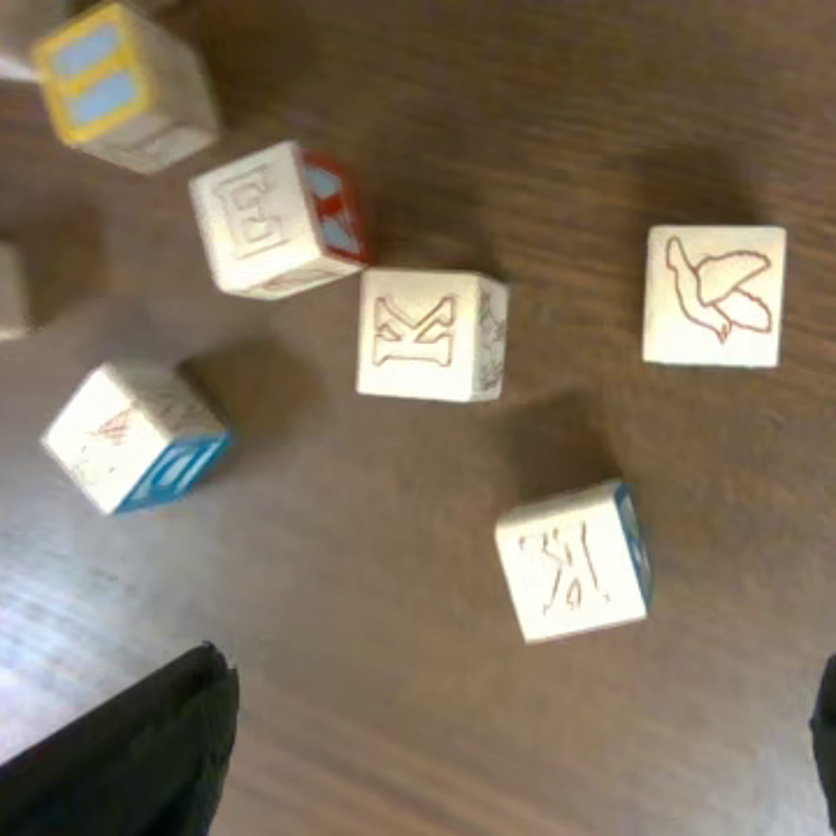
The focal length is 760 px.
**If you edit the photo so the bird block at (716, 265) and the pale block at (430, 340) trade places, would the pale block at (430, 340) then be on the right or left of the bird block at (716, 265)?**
right

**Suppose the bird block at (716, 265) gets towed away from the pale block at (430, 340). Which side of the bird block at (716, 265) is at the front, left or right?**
right

